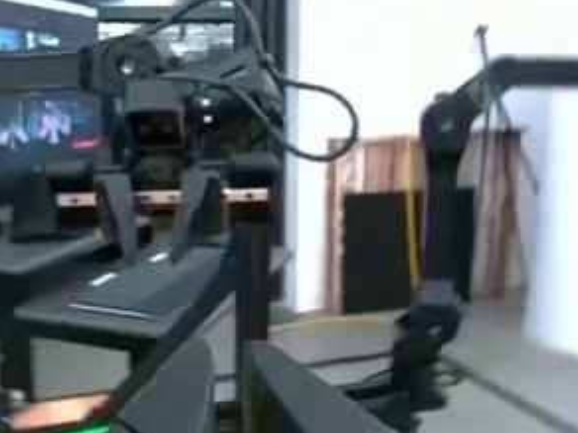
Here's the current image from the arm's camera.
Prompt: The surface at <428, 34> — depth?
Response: Around 314.6 cm.

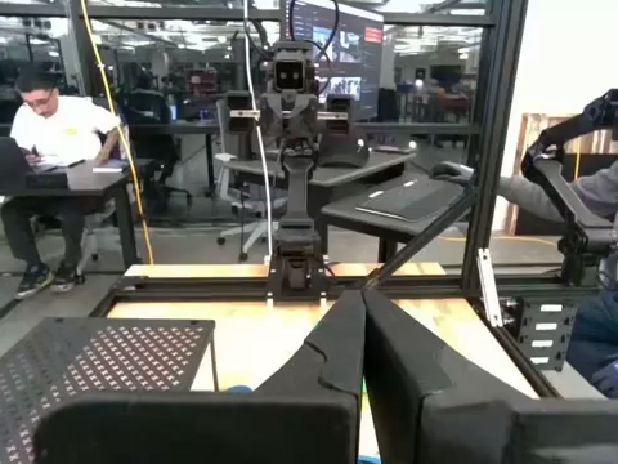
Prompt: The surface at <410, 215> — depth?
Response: Around 79.6 cm.

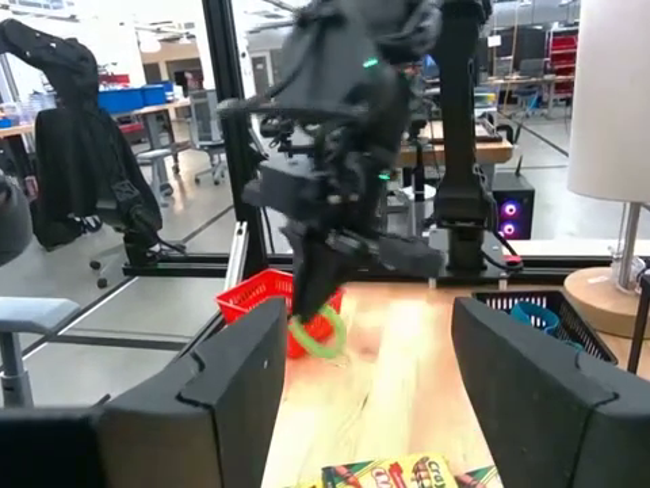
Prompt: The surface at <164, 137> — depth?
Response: Around 443.8 cm.

